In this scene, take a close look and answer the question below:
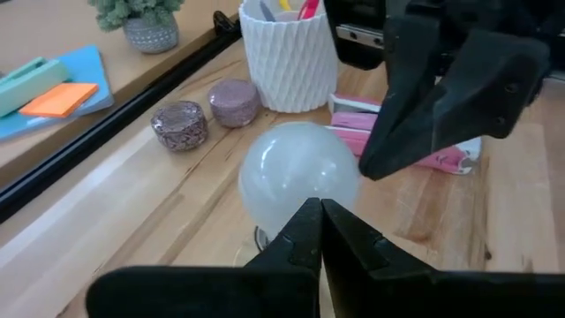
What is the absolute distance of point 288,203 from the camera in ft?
0.42

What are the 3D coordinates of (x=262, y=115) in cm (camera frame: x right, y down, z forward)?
(-3.0, -6.3, 39.0)

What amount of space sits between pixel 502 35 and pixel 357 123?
212 millimetres

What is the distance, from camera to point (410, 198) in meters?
0.28

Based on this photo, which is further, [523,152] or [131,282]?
[523,152]

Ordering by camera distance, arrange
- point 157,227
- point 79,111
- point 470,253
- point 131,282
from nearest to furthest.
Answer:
1. point 131,282
2. point 470,253
3. point 157,227
4. point 79,111

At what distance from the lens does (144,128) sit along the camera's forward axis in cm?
39.0

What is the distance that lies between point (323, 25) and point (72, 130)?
370 mm

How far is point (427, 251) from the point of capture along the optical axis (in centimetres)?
24.6

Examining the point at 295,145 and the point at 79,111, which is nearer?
the point at 295,145

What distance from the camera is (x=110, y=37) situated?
598 millimetres

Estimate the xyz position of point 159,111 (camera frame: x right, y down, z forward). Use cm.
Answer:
(-15.2, -6.0, 34.4)

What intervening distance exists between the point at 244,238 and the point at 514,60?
230 mm

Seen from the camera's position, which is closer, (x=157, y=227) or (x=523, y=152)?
(x=157, y=227)

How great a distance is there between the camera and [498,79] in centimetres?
12.4

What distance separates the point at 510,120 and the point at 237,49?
1.577 ft

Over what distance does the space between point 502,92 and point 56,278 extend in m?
0.35

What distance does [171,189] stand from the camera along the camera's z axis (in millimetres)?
313

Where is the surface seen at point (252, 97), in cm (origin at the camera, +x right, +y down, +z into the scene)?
(-4.0, -8.0, 35.7)

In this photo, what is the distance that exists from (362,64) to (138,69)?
428 mm

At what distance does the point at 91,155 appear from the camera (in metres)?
0.36

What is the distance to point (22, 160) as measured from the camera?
363 millimetres

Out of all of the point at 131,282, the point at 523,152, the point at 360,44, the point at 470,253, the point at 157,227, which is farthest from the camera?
the point at 523,152
